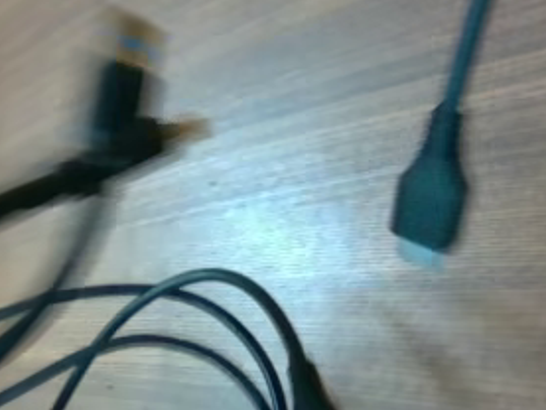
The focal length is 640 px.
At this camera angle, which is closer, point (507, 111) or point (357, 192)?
point (507, 111)

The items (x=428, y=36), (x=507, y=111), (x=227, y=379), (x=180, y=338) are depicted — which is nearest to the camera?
(x=507, y=111)

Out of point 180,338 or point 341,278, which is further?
point 180,338

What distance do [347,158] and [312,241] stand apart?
47 mm

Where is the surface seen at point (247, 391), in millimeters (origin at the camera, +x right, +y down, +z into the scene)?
(-15, 105, 356)

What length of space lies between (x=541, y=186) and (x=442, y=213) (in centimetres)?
4.2

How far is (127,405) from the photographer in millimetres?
411

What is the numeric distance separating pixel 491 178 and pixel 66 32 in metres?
0.372

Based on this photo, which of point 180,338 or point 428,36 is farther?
point 180,338

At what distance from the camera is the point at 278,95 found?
0.378 meters

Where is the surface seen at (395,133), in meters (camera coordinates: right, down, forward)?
(0.058, -0.034, 0.330)

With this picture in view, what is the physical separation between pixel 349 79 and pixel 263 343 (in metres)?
0.149

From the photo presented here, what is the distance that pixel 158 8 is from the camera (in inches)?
17.94

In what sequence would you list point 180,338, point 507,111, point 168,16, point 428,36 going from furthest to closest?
point 168,16 > point 180,338 > point 428,36 > point 507,111

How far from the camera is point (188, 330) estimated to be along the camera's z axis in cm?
39.0

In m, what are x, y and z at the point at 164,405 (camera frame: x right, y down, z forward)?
(-0.069, 0.127, 0.391)

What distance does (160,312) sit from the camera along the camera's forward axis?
40.7 centimetres

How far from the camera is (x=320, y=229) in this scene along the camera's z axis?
346mm

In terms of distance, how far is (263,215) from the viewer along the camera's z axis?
0.370 m

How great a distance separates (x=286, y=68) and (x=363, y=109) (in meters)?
0.060

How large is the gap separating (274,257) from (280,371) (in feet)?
0.206

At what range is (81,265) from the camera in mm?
464

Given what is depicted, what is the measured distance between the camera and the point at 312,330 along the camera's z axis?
338mm
